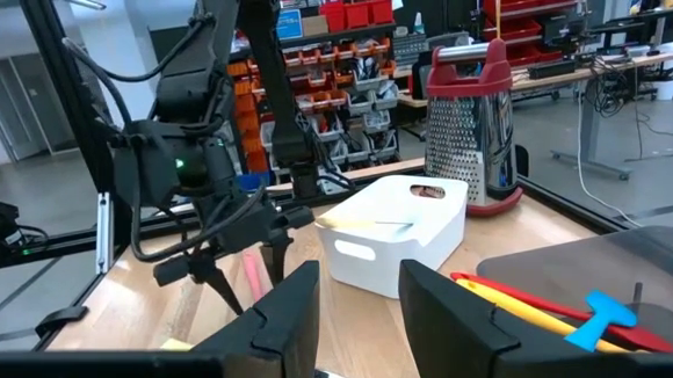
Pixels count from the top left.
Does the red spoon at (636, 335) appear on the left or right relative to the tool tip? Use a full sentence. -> The side of the gripper that the red spoon at (636, 335) is on is the right.
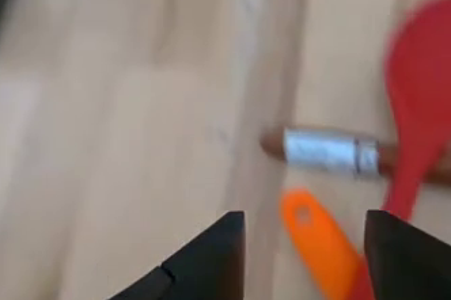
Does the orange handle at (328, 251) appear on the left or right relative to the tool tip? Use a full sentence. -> The side of the gripper that the orange handle at (328, 251) is on is the right.
